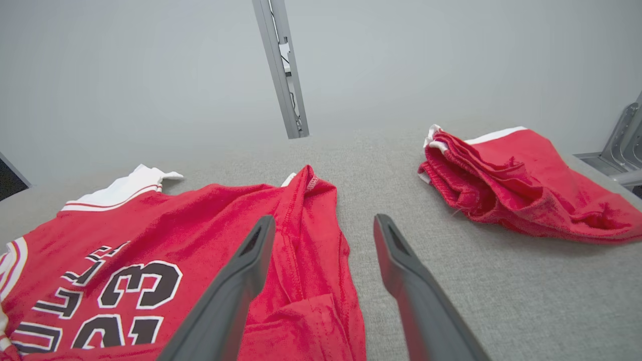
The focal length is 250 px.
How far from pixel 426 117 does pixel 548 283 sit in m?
0.641

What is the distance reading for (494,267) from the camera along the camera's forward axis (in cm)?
18.8

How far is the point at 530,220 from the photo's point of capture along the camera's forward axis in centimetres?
17.2

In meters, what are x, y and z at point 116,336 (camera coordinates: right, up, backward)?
(-0.160, -0.109, -0.190)

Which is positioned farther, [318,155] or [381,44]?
[381,44]

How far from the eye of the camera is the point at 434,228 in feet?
0.737

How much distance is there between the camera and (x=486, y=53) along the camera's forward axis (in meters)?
0.615

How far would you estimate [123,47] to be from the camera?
24.33 inches

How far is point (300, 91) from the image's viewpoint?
27.12 inches

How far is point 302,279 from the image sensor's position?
0.630ft

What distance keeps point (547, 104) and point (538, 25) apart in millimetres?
226

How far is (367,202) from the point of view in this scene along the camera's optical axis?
0.264 m

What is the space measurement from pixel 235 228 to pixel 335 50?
0.568 meters

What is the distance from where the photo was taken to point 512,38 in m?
0.593

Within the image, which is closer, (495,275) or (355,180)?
(495,275)

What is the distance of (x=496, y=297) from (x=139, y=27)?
0.864 meters

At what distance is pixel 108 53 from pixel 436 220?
86.6 centimetres

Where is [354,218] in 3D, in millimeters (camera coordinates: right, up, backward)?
(36, -20, -248)

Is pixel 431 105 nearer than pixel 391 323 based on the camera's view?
No

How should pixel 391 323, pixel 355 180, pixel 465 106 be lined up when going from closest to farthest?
1. pixel 391 323
2. pixel 355 180
3. pixel 465 106

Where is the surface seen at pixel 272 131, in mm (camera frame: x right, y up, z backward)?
(-140, 207, -751)

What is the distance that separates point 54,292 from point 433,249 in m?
0.334

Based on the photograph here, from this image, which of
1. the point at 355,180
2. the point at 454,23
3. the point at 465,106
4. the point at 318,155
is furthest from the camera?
the point at 465,106
